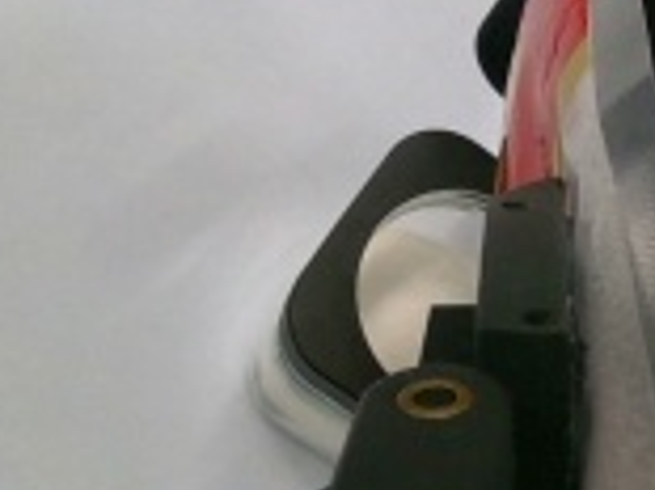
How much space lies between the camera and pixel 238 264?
0.300 metres

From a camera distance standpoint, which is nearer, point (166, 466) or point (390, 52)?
point (166, 466)

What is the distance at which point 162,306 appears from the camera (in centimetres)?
29.2

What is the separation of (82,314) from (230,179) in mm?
61

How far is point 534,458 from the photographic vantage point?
8.3 centimetres

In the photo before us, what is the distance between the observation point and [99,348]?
0.936 feet

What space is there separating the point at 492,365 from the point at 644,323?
0.049ft

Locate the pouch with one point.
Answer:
(640, 209)

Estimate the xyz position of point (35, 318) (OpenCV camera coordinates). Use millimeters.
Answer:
(-80, 21, 285)

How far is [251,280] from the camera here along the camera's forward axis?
0.981ft

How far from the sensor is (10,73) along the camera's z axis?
0.305m

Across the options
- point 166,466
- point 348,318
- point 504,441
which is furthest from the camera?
point 166,466

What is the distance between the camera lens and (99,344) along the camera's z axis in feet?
0.938

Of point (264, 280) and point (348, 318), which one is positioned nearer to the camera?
point (348, 318)

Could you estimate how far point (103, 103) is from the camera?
308mm

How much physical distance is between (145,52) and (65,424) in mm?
119

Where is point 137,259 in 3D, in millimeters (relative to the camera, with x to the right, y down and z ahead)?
(-55, 4, 295)

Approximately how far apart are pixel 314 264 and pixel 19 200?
115 mm
